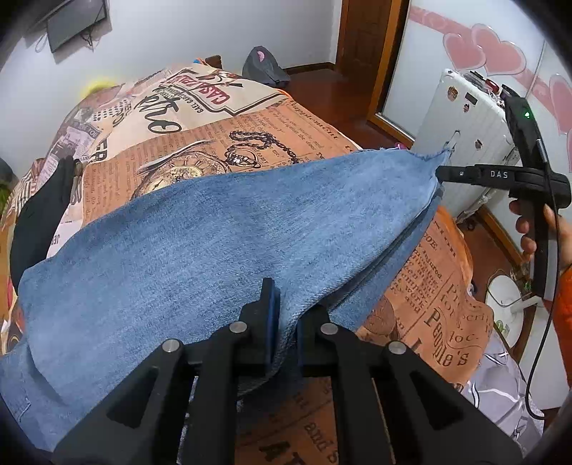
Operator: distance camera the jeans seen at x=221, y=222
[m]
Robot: 0.154 m.
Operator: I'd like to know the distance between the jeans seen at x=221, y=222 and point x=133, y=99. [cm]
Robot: 58.1 cm.
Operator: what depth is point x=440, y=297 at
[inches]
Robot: 6.4 in.
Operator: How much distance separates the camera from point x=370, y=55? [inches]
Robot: 52.8 in.
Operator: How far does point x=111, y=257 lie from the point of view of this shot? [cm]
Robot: 13.2 cm.
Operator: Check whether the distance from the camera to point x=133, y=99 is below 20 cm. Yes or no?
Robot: No.
